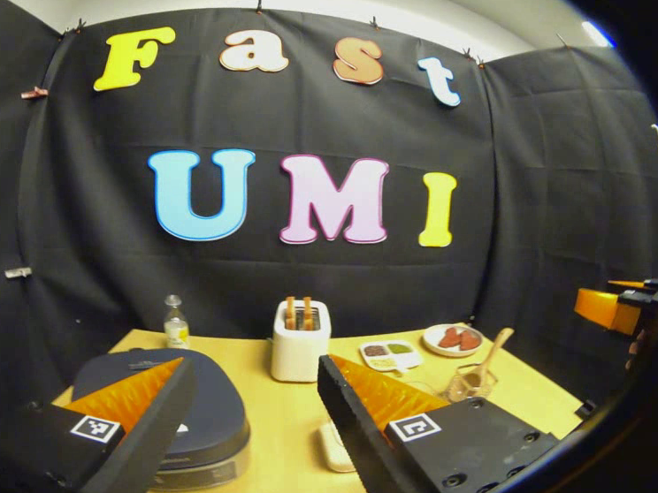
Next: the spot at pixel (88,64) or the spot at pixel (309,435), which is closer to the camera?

The spot at pixel (309,435) is closer to the camera.

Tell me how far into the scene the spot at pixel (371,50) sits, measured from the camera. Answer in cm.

82.8 centimetres.

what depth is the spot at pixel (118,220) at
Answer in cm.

Around 67.6 centimetres.

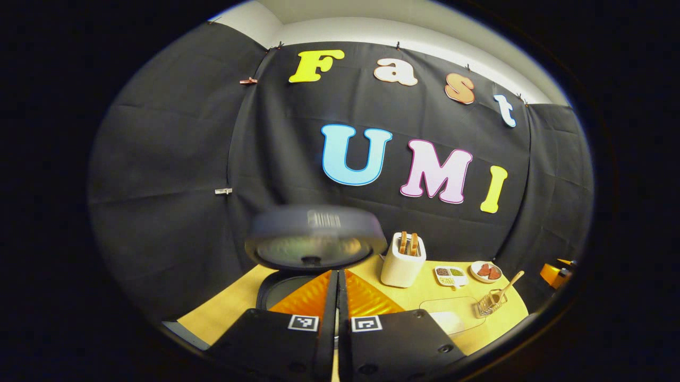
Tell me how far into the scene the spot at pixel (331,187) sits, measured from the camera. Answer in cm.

78.3 centimetres.

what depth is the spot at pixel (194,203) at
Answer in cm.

Around 57.5 centimetres.

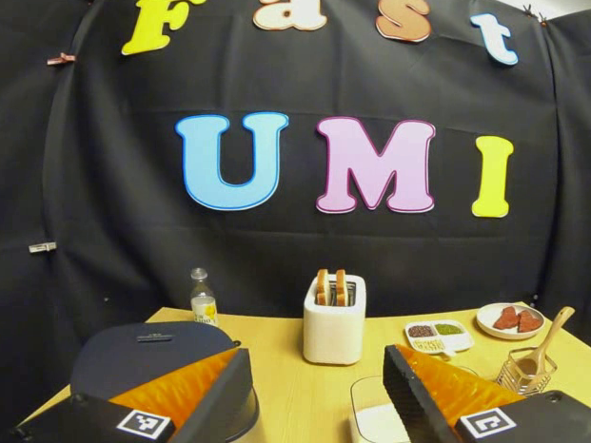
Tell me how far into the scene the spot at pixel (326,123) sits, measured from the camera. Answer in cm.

81.9 centimetres.

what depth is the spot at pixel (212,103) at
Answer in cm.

Around 82.0 centimetres.

